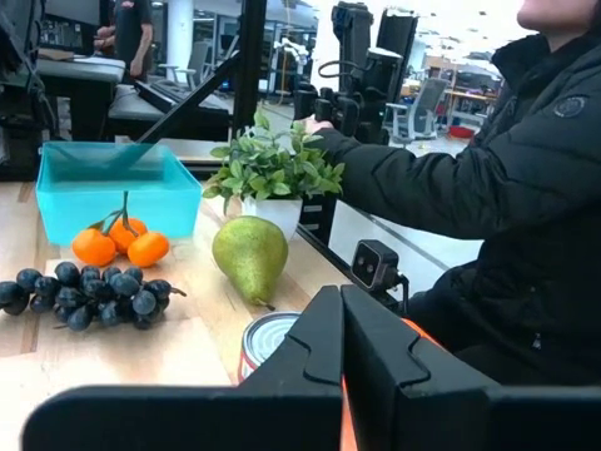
How far does the dark jacket seen at <576, 188> lie from the point of view of this shot?
[A] 6.3 inches [B] 27.2 inches [C] 10.3 inches [D] 16.7 inches
D
Quick one: depth of point <341, 189>?
[A] 21.1 inches [B] 35.0 inches
A
When you look at this photo, can you tell me which of the two, point <259, 172> or point <145, 184>, is positioned farther away from the camera that took it?
[A] point <145, 184> [B] point <259, 172>
A
Estimate the camera's range to point <390, 179>.
[A] 11.5 inches [B] 6.6 inches [C] 20.1 inches [D] 3.8 inches
C
Check if point <70, 43> is closer to camera than point <446, 203>.
[A] No [B] Yes
A
Depth reading at point <249, 117>?
[A] 52.1 inches [B] 10.6 inches [C] 18.0 inches [D] 30.7 inches
D
What's the spatial distance between the dark jacket seen at <576, 188> and point <259, 172>?
[A] 13.7 inches [B] 19.3 inches
A
